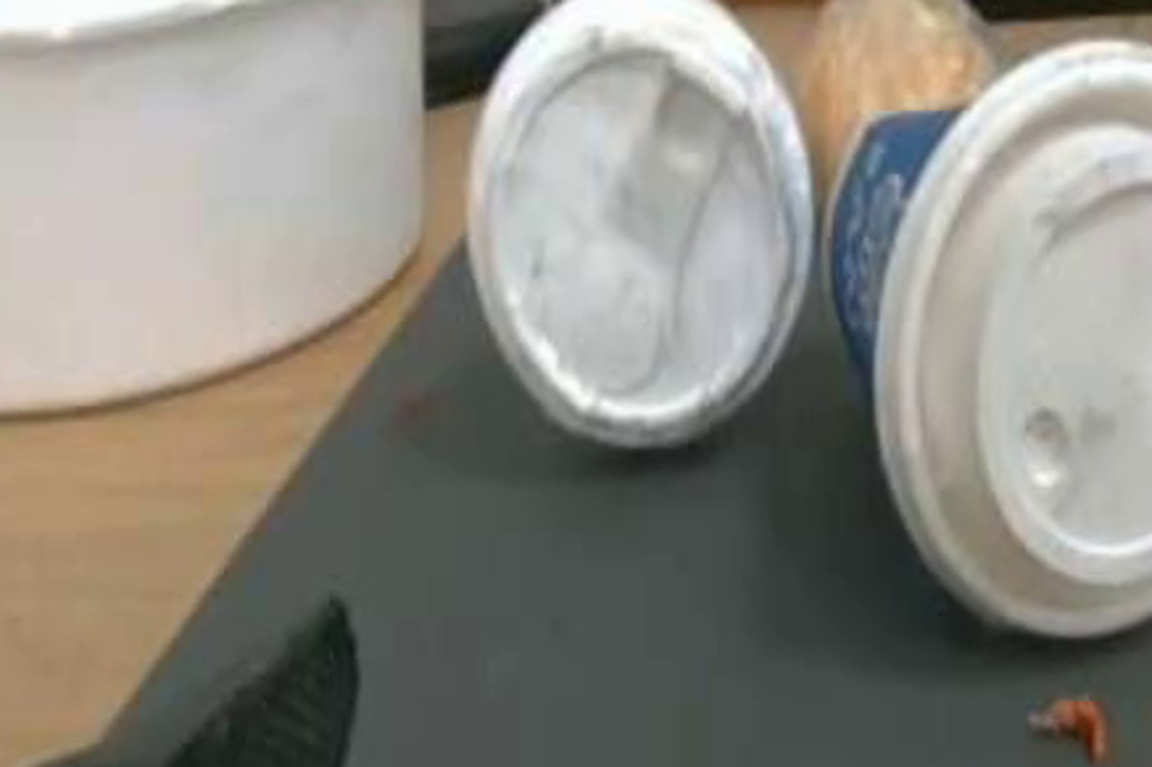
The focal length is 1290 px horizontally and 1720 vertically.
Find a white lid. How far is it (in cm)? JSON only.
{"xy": [636, 209], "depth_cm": 31.0}
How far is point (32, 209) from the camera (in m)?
0.352
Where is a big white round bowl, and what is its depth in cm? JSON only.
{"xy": [83, 143], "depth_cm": 34.6}
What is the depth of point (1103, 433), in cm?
24.3
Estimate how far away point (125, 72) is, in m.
0.341
